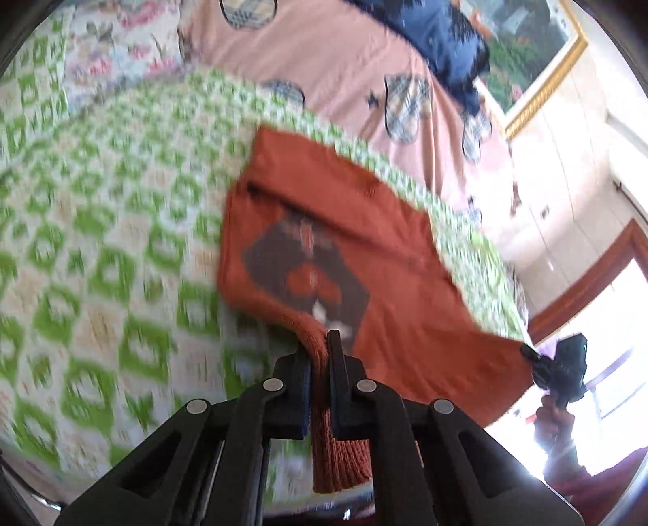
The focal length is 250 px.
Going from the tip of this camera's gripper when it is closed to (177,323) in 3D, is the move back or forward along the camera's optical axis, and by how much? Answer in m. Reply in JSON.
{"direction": "forward", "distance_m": 0.034}

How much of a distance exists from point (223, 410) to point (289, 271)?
0.659 feet

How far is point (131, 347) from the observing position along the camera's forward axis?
131 mm

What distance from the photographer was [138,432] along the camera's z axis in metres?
0.100

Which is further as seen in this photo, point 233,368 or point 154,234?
point 154,234

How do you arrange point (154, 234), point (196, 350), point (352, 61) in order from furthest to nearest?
1. point (352, 61)
2. point (154, 234)
3. point (196, 350)

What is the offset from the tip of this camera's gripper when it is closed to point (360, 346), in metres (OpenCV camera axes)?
(0.042, 0.041, 0.111)

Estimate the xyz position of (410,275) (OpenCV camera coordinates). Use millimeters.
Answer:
(169, 7, 440)

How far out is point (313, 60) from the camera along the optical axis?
0.432m

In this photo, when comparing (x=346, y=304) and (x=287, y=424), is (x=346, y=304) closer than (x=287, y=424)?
No

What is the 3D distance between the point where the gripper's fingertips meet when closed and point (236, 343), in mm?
88

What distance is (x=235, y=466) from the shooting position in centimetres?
4.5

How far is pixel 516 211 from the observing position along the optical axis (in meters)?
0.990

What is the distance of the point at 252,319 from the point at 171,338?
0.074m

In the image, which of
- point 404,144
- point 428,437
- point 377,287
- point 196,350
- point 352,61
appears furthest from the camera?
point 404,144

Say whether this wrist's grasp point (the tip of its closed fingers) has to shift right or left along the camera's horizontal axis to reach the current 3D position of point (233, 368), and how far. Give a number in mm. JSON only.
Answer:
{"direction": "left", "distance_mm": 64}

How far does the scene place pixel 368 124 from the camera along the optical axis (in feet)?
1.899

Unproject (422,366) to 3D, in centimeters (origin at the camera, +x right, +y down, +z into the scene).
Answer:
(11.9, 10.9, 25.5)

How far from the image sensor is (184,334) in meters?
0.163

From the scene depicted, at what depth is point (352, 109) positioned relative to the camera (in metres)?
0.546

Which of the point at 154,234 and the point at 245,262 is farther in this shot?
the point at 245,262

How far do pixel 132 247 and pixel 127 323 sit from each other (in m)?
0.071

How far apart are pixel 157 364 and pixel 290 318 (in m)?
0.104

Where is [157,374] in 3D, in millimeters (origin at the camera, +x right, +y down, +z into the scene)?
(-108, 69, 133)

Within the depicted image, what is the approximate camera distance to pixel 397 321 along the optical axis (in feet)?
1.037

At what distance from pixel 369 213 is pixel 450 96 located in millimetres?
525
